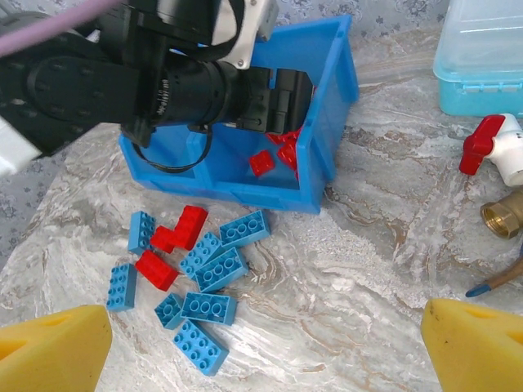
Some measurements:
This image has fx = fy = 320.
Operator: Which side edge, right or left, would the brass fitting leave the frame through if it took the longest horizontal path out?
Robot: left
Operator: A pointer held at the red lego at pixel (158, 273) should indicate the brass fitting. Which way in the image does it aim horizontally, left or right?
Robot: right
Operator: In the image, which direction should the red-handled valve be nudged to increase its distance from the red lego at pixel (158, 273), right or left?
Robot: right
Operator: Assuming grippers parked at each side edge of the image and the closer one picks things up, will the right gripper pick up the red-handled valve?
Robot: yes
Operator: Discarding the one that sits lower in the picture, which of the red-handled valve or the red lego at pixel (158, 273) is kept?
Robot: the red-handled valve
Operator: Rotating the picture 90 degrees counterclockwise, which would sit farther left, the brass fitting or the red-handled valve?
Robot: the red-handled valve
